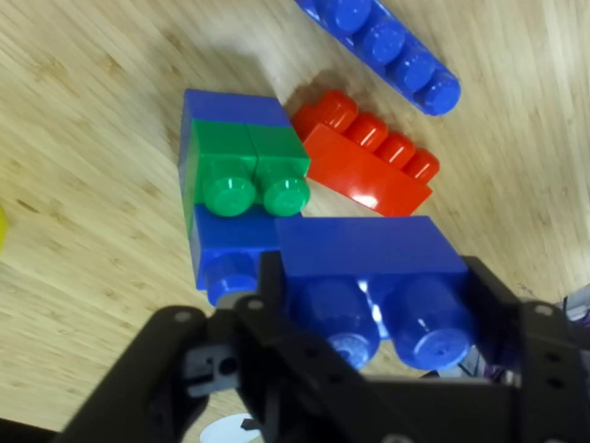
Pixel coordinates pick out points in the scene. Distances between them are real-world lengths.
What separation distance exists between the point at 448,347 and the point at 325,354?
0.059 m

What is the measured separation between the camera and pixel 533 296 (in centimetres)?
59.1

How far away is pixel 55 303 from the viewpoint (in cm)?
38.5

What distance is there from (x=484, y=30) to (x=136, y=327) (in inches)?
15.28

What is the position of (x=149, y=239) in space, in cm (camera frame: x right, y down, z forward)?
(-11.9, 1.5, 36.6)

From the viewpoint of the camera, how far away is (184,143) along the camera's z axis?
288 mm

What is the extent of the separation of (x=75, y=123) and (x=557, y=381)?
29.1 centimetres

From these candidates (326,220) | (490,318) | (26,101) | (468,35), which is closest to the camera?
(490,318)

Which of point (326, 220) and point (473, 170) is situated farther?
point (473, 170)

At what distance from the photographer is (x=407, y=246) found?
6.28 inches

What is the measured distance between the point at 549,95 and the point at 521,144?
4.6 cm

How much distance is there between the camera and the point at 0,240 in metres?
0.300

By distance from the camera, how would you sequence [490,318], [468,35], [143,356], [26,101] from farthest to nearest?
[468,35] → [26,101] → [490,318] → [143,356]

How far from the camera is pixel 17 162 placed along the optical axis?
294 mm

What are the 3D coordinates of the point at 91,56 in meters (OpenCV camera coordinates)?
(-0.119, -0.096, 0.263)

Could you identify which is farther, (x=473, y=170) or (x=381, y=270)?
(x=473, y=170)

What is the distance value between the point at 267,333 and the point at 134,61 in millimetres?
224

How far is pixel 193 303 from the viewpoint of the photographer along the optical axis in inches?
17.03

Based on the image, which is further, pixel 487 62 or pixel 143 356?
pixel 487 62

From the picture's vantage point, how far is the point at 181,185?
0.993 ft

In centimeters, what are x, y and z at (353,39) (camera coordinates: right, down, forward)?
(3.5, -11.0, 27.2)

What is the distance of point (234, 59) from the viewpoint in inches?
11.22

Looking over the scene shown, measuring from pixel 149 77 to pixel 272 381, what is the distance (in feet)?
0.768
